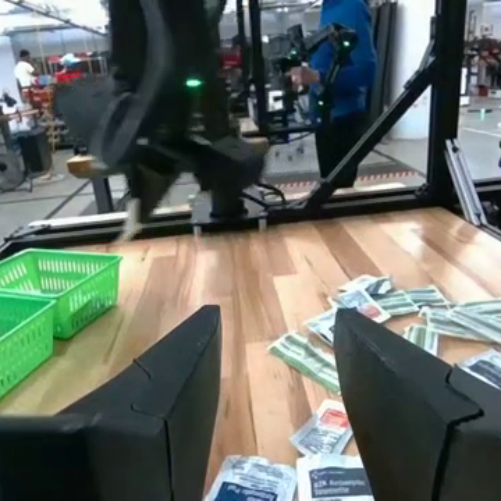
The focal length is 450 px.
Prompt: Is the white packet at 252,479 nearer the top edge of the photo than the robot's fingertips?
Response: no

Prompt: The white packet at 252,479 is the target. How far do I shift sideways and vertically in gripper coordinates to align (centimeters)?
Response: 1 to the left; 18 down

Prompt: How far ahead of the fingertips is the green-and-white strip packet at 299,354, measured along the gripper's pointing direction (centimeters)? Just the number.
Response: 26

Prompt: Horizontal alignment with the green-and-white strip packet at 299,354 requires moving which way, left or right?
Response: right

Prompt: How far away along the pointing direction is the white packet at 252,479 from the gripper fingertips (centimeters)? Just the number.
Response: 13

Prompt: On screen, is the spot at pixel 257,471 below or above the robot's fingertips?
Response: below

